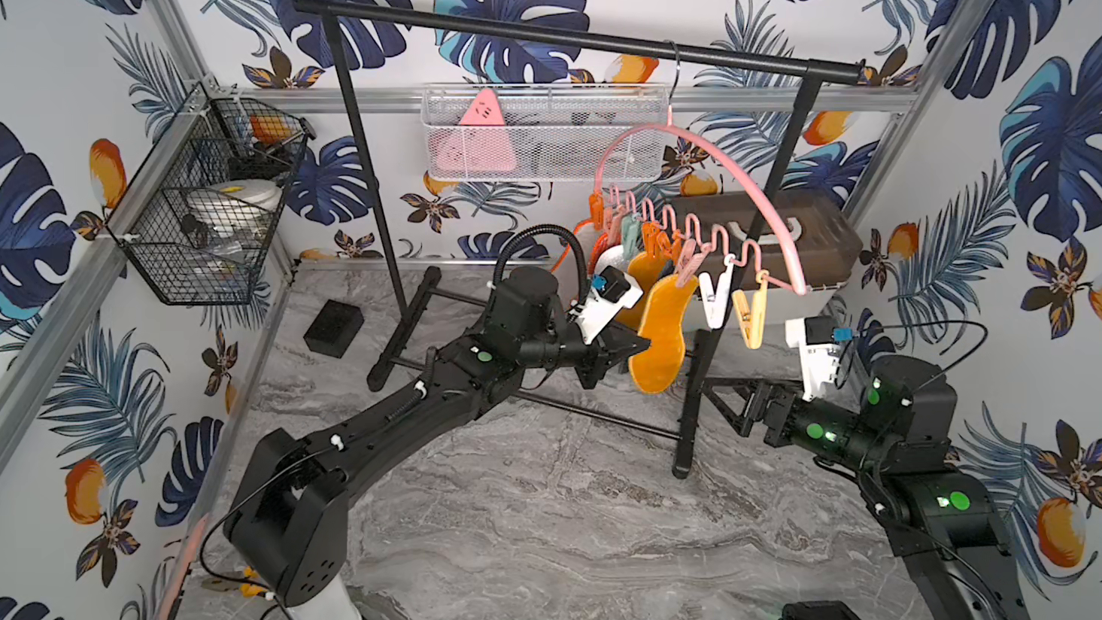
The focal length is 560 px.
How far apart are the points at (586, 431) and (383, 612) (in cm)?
42.4
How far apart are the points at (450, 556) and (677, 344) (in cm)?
46.6
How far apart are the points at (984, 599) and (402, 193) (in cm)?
105.6
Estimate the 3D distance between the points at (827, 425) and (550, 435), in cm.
49.5
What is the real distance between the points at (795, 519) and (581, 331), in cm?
50.9
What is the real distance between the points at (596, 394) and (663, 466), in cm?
17.4
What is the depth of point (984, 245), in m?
0.825
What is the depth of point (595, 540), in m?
0.867
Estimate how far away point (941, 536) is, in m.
0.457
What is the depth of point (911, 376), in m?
0.507
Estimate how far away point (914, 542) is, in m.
0.473
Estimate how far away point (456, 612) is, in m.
0.805
